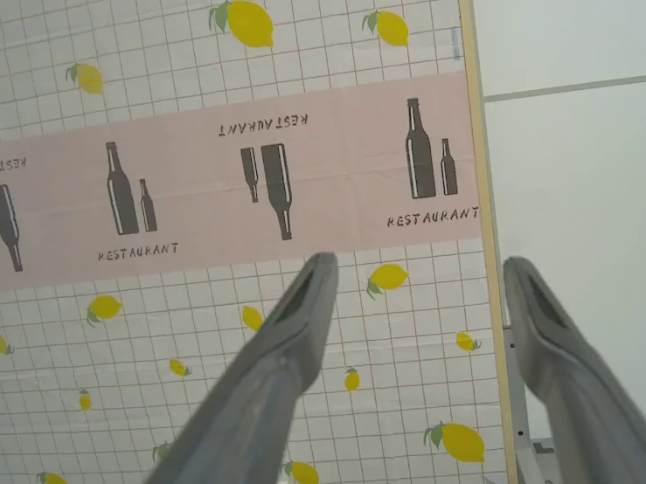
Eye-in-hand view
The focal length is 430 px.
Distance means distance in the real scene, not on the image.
Q1. Give an estimate of the distance between point (384, 221) and point (515, 72).
A1. 448 millimetres

Q2. how far away is point (87, 340) from the camera in this shot
A2. 1016 millimetres

Q3. Estimate the camera's range to point (316, 436).
A3. 911 millimetres

